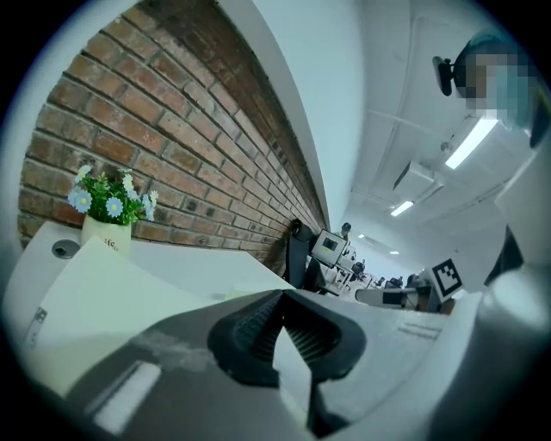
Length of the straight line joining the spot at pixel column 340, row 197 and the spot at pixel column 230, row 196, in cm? Best guess: 194.7 centimeters.
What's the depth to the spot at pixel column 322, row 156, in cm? The spot at pixel column 322, row 156 sits about 71.6 centimeters away.
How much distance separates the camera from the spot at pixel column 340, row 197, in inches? The camera is 78.6 inches from the spot at pixel column 340, row 197.
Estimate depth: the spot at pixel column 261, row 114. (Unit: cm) It's about 43.2 centimeters away.
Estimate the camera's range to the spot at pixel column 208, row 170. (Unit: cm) I'd say 38.5 centimeters.
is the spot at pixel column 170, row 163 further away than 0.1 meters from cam Yes.
